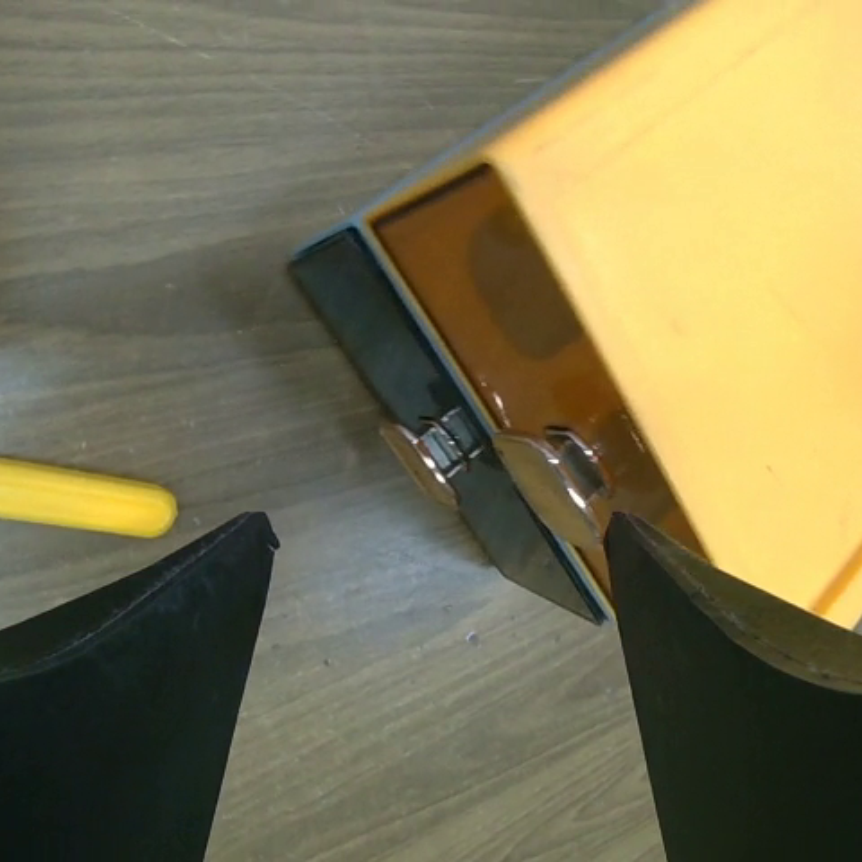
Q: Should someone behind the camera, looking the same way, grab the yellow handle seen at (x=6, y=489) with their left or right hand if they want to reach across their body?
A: Right.
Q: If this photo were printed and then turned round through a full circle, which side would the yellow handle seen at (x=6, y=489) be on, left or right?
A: Left.
